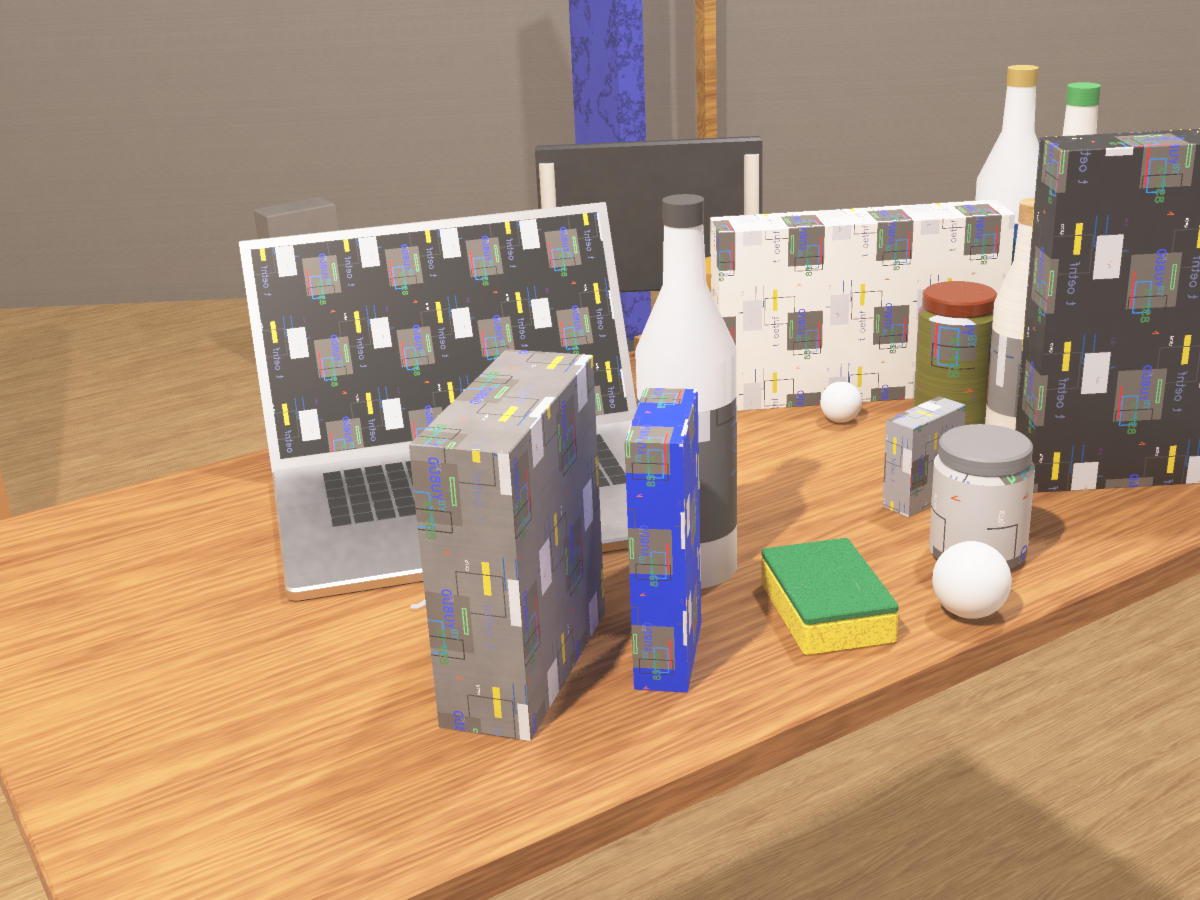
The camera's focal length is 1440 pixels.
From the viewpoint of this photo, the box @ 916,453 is 1.2 m away.
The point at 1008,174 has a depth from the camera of 1.5 m.
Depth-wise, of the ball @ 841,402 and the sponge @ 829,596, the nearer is the sponge.
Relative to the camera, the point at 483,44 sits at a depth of 4.4 m.
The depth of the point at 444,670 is 1.0 m.
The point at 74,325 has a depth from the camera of 4.5 m.
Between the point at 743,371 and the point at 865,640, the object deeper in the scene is the point at 743,371.
